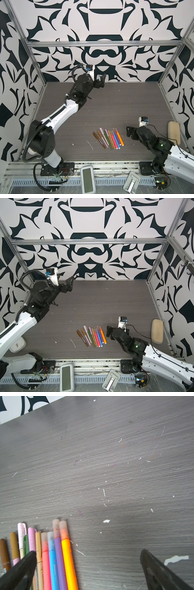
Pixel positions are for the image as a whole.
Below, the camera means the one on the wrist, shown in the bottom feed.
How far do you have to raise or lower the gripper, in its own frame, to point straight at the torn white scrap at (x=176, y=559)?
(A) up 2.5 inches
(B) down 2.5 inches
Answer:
(B)
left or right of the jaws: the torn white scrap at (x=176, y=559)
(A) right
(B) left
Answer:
(A)
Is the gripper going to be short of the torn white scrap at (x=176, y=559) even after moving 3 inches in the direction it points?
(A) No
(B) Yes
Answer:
(A)
